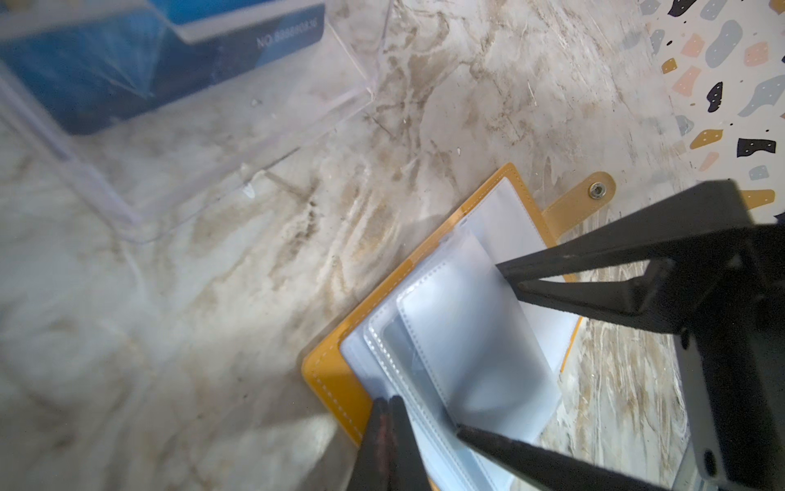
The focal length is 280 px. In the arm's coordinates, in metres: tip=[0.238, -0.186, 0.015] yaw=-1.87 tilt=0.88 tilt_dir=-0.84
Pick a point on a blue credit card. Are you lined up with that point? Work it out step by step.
Blue credit card: at (104, 70)
Where the gripper would land if it went straight down: (373, 413)
Error right in the picture ≈ -0.081 m
Error up in the picture ≈ 0.081 m
Picture right, in the arm's axes = (cos(yaw), sin(yaw)) = (cos(-1.87), sin(-1.87)) = (-0.295, -0.956)
Picture up, in the arm's axes = (-sin(yaw), cos(yaw)) = (0.956, -0.295)
Move = error right * picture right + error up * picture up = -0.081 * (-0.295, -0.956) + 0.081 * (0.956, -0.295) = (0.101, 0.054) m
New position = tip + move = (0.238, -0.186) + (0.101, 0.054) = (0.339, -0.132) m
Length of the move = sqrt(0.101^2 + 0.054^2) = 0.115 m
Lined up (within 0.02 m)? 0.115 >= 0.02, so no
